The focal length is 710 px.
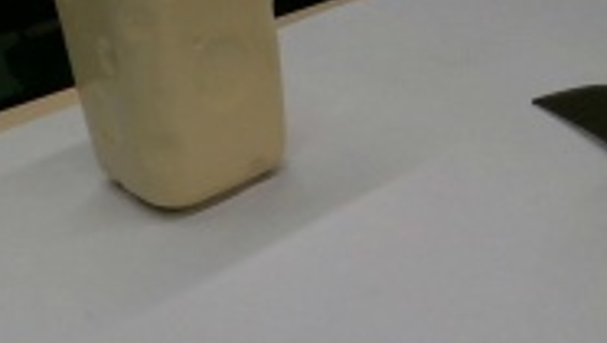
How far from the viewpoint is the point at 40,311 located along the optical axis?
0.915 feet

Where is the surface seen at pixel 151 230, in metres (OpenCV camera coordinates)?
(-0.072, 0.028, 0.331)

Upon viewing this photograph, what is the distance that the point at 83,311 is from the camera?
0.277 m

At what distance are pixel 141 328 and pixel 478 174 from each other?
0.598 ft

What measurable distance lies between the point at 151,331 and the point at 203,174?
0.093 m

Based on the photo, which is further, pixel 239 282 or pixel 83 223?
pixel 83 223

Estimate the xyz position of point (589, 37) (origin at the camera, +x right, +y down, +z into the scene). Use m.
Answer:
(0.201, -0.093, 0.528)

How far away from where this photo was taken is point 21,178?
393mm

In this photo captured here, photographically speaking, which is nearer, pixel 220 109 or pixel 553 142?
pixel 220 109

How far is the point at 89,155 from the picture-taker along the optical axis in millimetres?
413

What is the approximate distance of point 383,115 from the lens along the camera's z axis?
0.430 meters

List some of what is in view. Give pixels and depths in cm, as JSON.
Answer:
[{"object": "cup", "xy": [177, 63], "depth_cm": 30.7}]

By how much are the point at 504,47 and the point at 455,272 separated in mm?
282

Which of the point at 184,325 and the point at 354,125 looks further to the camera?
the point at 354,125

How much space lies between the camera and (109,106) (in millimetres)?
328

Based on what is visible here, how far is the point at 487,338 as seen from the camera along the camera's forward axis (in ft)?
0.817

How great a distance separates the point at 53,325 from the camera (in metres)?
0.271

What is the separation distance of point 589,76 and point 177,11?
0.280 metres
